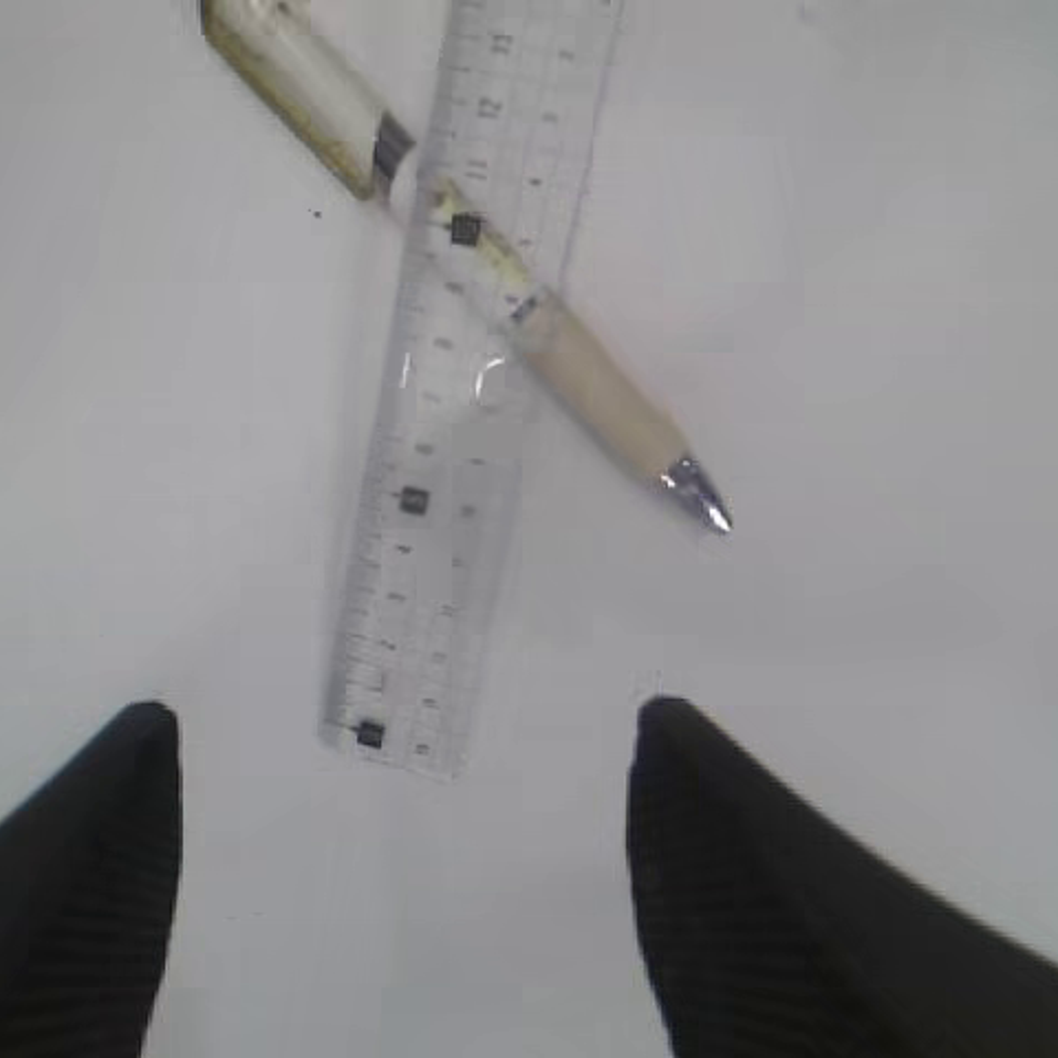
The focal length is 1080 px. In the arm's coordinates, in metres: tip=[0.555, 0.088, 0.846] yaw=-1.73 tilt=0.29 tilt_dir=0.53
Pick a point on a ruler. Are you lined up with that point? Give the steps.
Ruler: at (452, 422)
Going straight down, the gripper lands at: (484, 589)
Gap right in the picture ≈ -0.007 m
Gap up in the picture ≈ 0.032 m
Picture right, in the arm's axes = (cos(yaw), sin(yaw)) = (cos(-1.73), sin(-1.73)) = (-0.159, -0.987)
Picture up, in the arm's axes = (-sin(yaw), cos(yaw)) = (0.987, -0.159)
Move = gap right × picture right + gap up × picture up = -0.007 × (-0.159, -0.987) + 0.032 × (0.987, -0.159) = (0.033, 0.002) m
Target = tip + move = (0.555, 0.088) + (0.033, 0.002) = (0.588, 0.090) m
Distance to move = √(0.033² + 0.002²) = 0.033 m
Lined up (within 0.02 m)? 0.033 ≥ 0.02, so no
